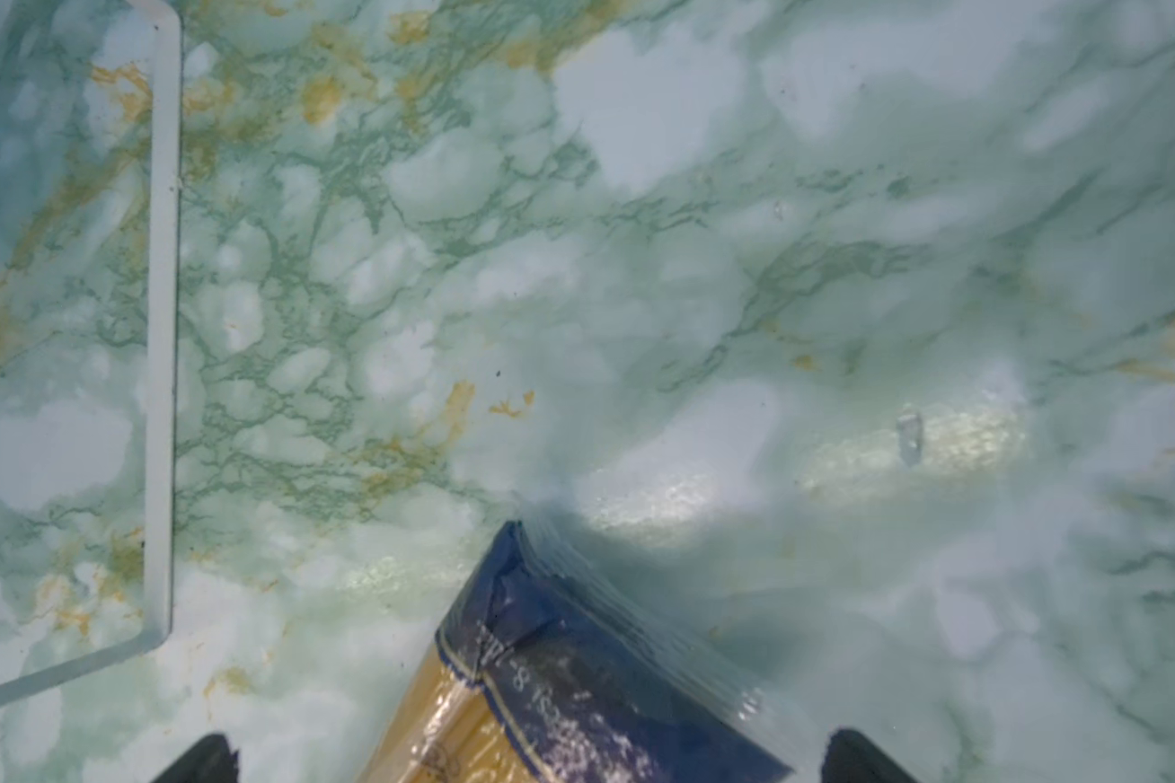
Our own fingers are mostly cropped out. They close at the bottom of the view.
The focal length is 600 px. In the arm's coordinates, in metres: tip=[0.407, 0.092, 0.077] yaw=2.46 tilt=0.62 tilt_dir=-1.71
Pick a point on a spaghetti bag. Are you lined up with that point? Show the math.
Spaghetti bag: at (560, 775)
Where the gripper would land if lowered vertically: (576, 684)
Error right in the image ≈ -0.003 m
Error up in the image ≈ -0.018 m
Image right, in the arm's axes = (cos(yaw), sin(yaw)) = (cos(2.46), sin(2.46)) = (-0.777, 0.630)
Image up, in the arm's axes = (-sin(yaw), cos(yaw)) = (-0.630, -0.777)
Move = error right · image right + error up · image up = -0.003 · (-0.777, 0.630) + (-0.018) · (-0.630, -0.777) = (0.014, 0.012) m
Target = tip + move = (0.407, 0.092) + (0.014, 0.012) = (0.421, 0.104) m
Length of the move = √(0.014² + 0.012²) = 0.018 m
Lined up (within 0.02 m)? 0.018 < 0.02, so yes
